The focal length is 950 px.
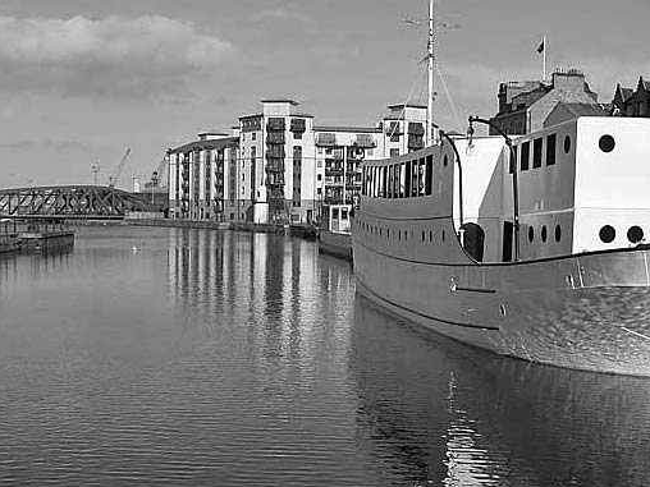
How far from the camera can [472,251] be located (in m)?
36.5

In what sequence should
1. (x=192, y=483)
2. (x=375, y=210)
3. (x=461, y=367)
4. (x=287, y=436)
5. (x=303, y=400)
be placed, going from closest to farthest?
1. (x=192, y=483)
2. (x=287, y=436)
3. (x=303, y=400)
4. (x=461, y=367)
5. (x=375, y=210)

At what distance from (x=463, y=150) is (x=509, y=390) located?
1082 cm

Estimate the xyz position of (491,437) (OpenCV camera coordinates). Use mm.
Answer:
(4101, 4766, 23126)

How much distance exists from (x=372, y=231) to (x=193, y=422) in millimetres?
28675

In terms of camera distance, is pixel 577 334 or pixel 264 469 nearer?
pixel 264 469

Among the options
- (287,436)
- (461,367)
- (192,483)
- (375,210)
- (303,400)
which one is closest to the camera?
(192,483)

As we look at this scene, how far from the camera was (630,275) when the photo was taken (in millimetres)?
26608

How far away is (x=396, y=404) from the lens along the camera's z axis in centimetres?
2704

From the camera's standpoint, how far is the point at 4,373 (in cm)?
3062

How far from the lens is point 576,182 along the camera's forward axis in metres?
29.6

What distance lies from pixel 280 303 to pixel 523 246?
908 inches

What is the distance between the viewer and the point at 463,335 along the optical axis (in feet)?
119

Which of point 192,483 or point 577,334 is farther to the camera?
point 577,334

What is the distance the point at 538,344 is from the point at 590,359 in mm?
1892

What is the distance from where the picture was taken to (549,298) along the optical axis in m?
29.3

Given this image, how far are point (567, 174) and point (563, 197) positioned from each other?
774mm

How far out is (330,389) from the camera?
28938mm

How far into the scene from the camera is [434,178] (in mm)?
38880

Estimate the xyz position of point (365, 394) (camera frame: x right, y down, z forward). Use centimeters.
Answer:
(122, 450, 2833)

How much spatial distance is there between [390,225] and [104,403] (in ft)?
75.2

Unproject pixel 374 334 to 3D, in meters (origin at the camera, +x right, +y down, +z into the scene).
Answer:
(2.17, 3.95, 41.23)
